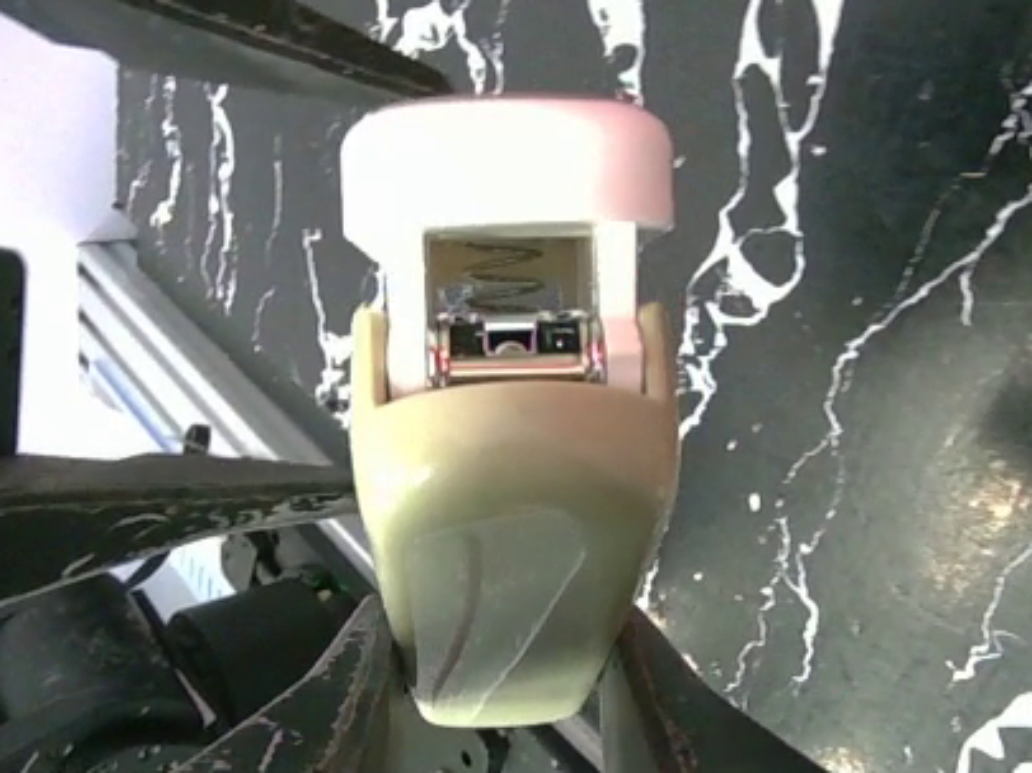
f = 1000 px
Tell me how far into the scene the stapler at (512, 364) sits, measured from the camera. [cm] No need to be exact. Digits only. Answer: 9
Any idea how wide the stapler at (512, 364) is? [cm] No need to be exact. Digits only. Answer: 3
